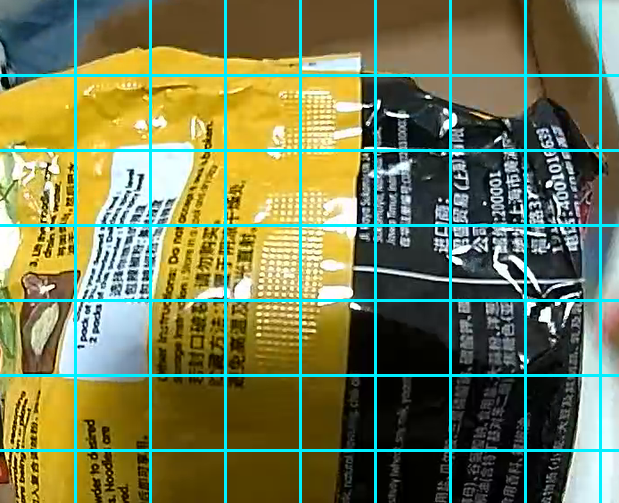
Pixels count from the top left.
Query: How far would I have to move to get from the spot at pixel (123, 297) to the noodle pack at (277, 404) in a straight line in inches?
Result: I get 1.1 inches.
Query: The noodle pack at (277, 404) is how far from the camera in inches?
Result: Estimated at 2.8 inches.
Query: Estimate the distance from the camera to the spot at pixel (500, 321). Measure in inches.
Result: Around 2.8 inches.
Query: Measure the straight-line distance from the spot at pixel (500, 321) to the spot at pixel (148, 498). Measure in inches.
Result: My estimate is 2.2 inches.
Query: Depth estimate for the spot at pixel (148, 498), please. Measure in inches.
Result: Somewhere near 2.9 inches.
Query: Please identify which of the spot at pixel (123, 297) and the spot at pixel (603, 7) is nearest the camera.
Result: The spot at pixel (123, 297) is closer to the camera.
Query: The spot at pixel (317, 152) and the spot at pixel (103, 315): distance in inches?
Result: My estimate is 1.6 inches.
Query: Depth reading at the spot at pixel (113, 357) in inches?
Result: About 2.9 inches from the camera.
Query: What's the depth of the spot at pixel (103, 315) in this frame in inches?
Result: Looks like 3.0 inches.
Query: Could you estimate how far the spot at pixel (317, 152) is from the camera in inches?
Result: Roughly 3.2 inches from the viewpoint.
